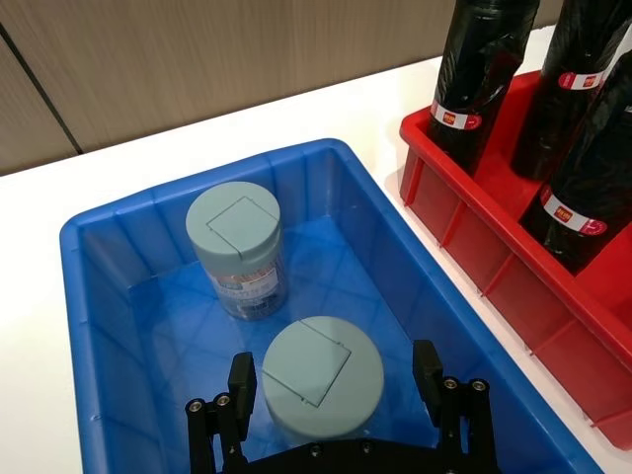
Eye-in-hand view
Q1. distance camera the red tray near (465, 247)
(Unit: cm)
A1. roughly 26.4 centimeters

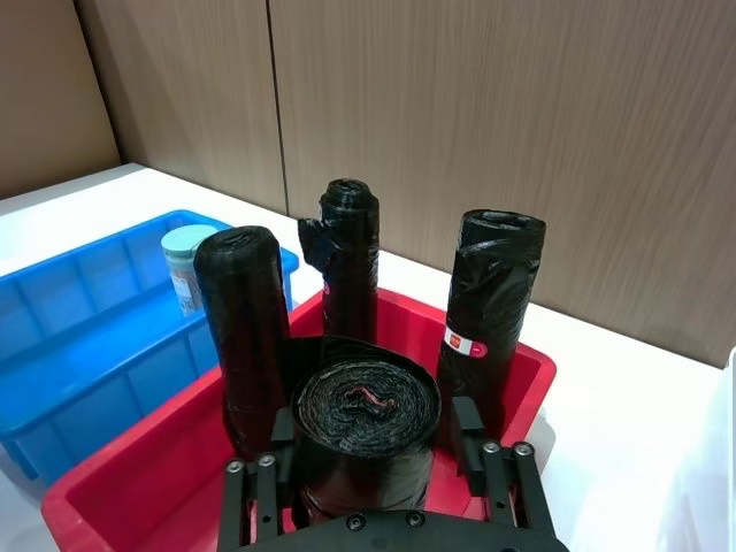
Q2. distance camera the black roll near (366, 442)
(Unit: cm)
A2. roughly 12.8 centimeters

